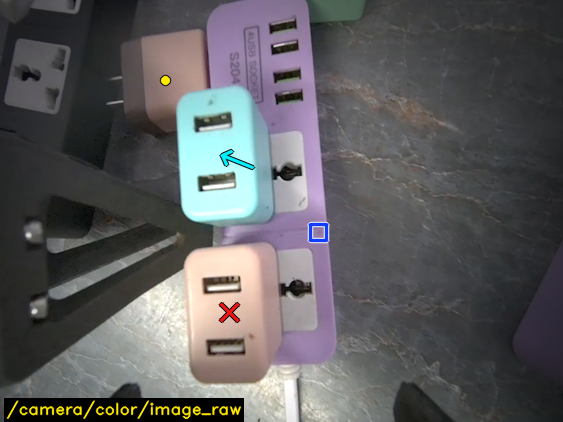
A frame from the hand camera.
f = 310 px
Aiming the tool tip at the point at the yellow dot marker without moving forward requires 5 centimeters to the left and 8 centimeters up.
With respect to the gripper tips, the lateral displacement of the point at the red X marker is 1 centimeter to the left.
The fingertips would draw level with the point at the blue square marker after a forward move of 6 centimeters.
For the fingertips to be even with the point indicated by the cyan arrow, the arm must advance 4 centimeters.
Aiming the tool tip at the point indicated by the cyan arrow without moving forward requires 1 centimeter to the left and 6 centimeters up.
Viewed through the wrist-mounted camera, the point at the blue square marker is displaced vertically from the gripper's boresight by 2 centimeters up.
